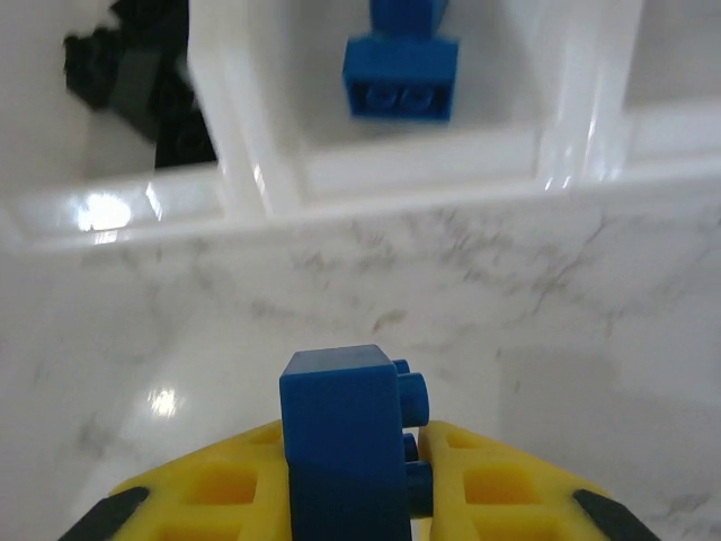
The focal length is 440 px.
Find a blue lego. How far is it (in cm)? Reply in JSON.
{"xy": [397, 78], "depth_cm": 18.3}
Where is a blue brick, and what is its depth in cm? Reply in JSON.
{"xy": [421, 19], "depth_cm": 20.5}
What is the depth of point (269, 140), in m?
0.158
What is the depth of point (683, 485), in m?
0.165
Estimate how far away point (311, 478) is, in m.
0.075
